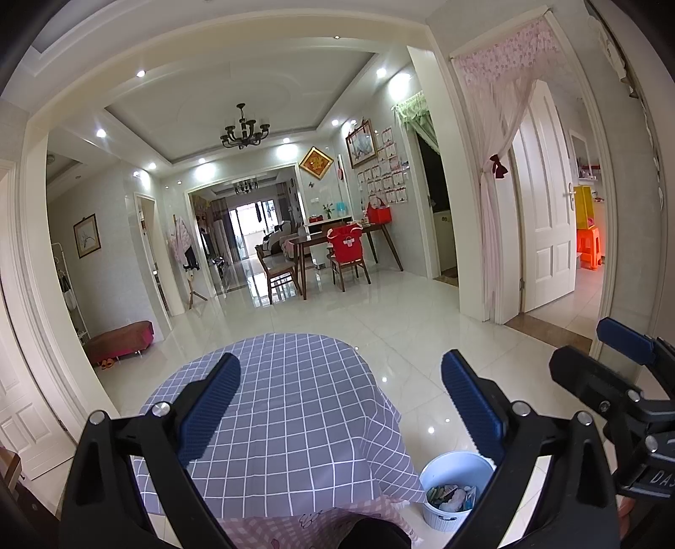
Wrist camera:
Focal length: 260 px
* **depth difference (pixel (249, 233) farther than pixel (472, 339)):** 3.45 m
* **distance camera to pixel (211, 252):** 4.73 m
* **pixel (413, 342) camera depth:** 1.72 m
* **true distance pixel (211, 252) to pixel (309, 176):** 2.43 m
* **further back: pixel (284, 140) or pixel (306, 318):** pixel (284, 140)
